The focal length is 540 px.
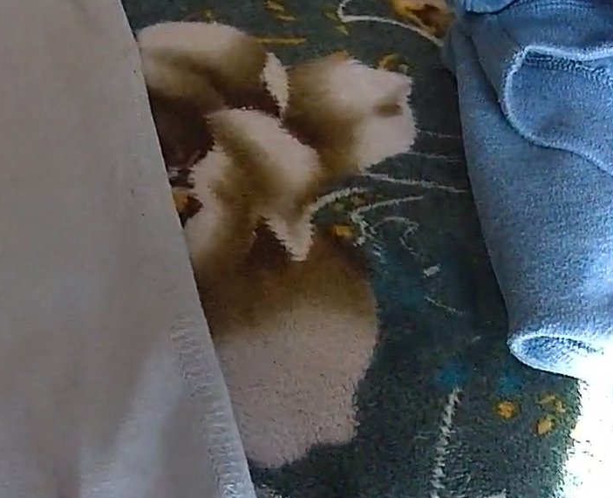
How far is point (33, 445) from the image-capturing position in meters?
0.11

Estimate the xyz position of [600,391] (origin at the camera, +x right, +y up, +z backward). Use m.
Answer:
(0.079, -0.032, -0.124)

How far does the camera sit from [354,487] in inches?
4.42

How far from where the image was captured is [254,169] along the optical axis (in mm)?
154

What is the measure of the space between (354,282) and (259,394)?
38 millimetres

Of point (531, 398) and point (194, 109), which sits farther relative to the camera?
point (194, 109)

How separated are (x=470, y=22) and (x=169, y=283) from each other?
0.396 feet

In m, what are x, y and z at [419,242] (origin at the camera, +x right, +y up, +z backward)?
(0.031, 0.003, -0.143)

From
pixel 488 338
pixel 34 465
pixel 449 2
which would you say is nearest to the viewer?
pixel 34 465

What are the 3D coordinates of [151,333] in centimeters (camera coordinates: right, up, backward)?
(-3.6, -1.9, -12.0)

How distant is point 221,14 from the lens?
0.634ft

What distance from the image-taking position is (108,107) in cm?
16.9

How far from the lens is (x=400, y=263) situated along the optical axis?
140 mm

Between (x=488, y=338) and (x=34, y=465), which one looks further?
(x=488, y=338)

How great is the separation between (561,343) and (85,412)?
4.51 inches

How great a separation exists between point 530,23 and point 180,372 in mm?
135

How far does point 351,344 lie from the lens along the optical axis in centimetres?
12.9

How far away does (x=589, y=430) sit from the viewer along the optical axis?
4.68 inches

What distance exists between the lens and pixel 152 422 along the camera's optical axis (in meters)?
0.11

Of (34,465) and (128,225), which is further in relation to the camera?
(128,225)

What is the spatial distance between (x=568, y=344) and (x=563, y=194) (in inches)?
1.45

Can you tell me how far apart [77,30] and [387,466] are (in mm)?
196

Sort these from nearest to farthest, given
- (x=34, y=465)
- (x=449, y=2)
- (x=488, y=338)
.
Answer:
(x=34, y=465), (x=488, y=338), (x=449, y=2)
